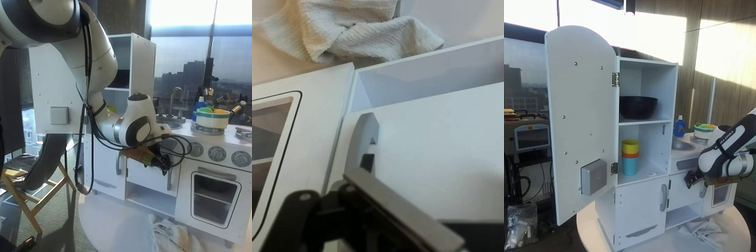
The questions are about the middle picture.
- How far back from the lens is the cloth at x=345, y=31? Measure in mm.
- approximately 335 millimetres
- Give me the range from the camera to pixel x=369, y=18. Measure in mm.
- approximately 335 millimetres
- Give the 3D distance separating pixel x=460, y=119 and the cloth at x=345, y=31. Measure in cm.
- approximately 20 centimetres
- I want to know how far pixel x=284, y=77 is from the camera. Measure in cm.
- approximately 44 centimetres
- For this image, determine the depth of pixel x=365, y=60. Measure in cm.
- approximately 38 centimetres
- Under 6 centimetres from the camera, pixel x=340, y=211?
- no
